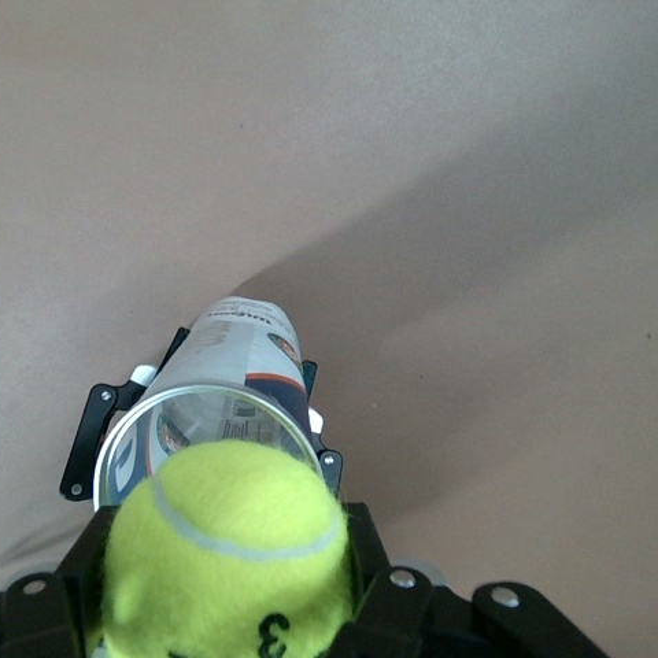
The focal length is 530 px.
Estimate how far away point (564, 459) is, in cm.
39.0
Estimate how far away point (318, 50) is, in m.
0.33
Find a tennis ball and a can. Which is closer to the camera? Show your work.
Tennis ball: at (226, 565), depth ≈ 11.3 cm
Can: at (232, 383), depth ≈ 17.7 cm
Comparison: 11.3 < 17.7
Closer: tennis ball
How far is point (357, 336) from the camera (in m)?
0.37
